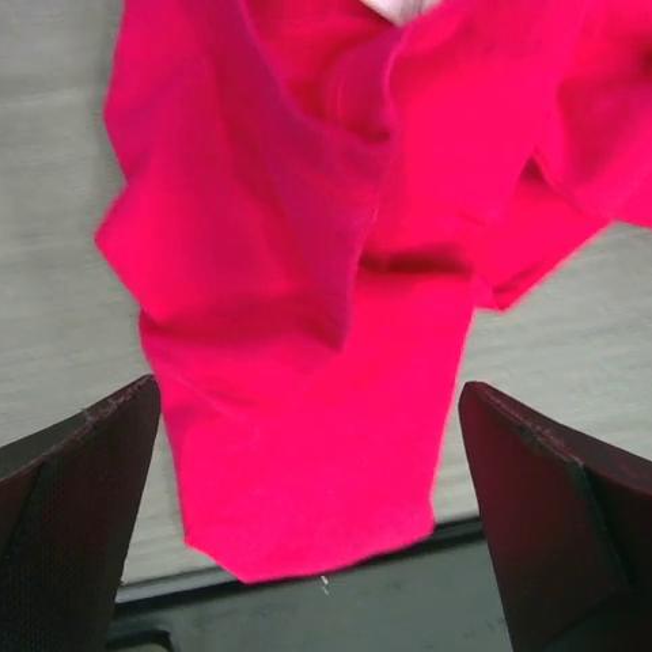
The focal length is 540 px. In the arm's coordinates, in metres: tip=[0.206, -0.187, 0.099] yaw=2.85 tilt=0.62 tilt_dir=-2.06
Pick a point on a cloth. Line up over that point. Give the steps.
Cloth: pixel (338, 306)
Going straight down, the gripper lands at: (289, 323)
Error right in the picture ≈ 0.019 m
Error up in the picture ≈ 0.009 m
Picture right, in the arm's axes = (cos(yaw), sin(yaw)) = (cos(2.85), sin(2.85)) = (-0.958, 0.287)
Picture up, in the arm's axes = (-sin(yaw), cos(yaw)) = (-0.287, -0.958)
Move = error right × picture right + error up × picture up = 0.019 × (-0.958, 0.287) + 0.009 × (-0.287, -0.958) = (-0.021, -0.003) m
Target = tip + move = (0.206, -0.187) + (-0.021, -0.003) = (0.185, -0.190) m
Length of the move = √((-0.021)² + (-0.003)²) = 0.021 m
Lined up before moving (within 0.02 m)? 0.021 ≥ 0.02, so no
